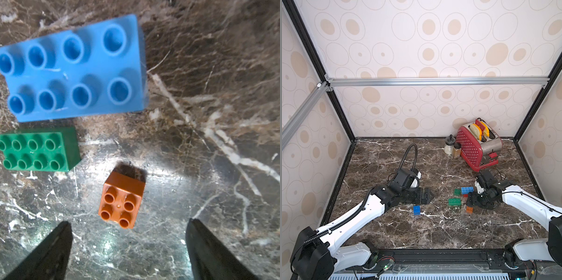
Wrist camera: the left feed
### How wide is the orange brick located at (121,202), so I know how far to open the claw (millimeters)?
31 millimeters

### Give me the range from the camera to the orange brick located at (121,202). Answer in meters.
0.126 meters

